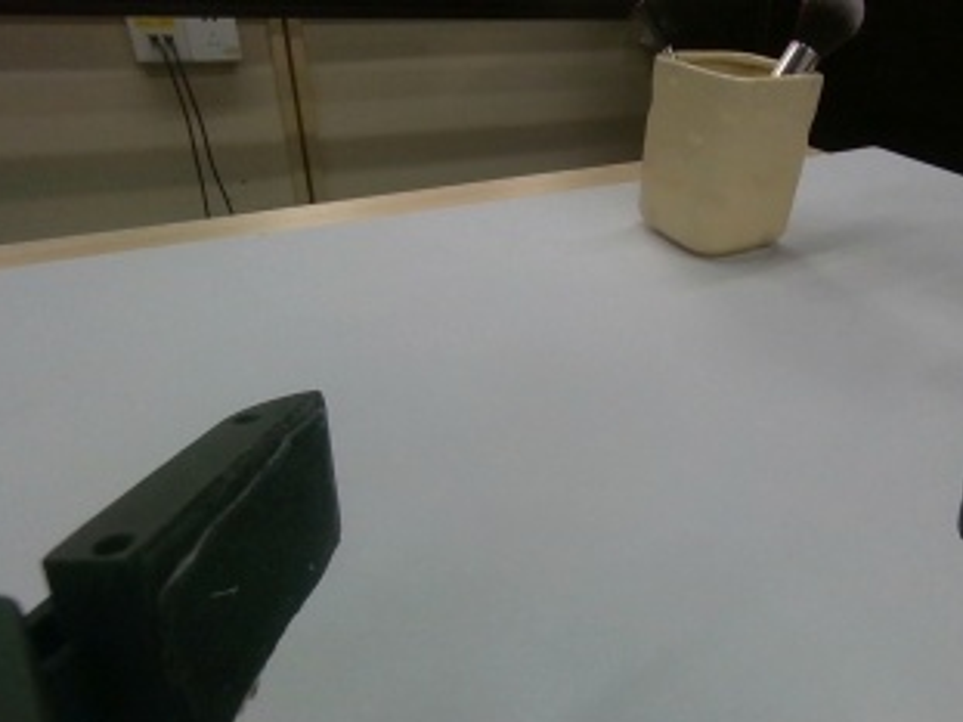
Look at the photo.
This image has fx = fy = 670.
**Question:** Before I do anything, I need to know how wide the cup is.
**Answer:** It's about 98 millimetres across.

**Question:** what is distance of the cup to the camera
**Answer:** It's roughly 374 millimetres from the lens.

